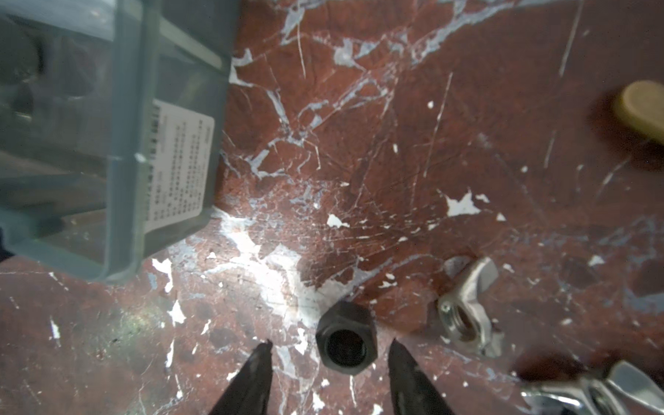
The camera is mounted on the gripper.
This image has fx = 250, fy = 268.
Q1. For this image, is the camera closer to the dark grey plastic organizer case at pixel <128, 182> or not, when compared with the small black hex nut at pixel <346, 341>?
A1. Yes.

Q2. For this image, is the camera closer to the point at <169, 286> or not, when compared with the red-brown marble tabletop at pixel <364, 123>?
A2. No.

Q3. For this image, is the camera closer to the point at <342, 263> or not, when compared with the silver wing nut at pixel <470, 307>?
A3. No.

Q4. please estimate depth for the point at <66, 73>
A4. 11.0 cm.

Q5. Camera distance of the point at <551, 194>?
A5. 9.3 cm.

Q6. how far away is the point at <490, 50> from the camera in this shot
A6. 8.8 cm.

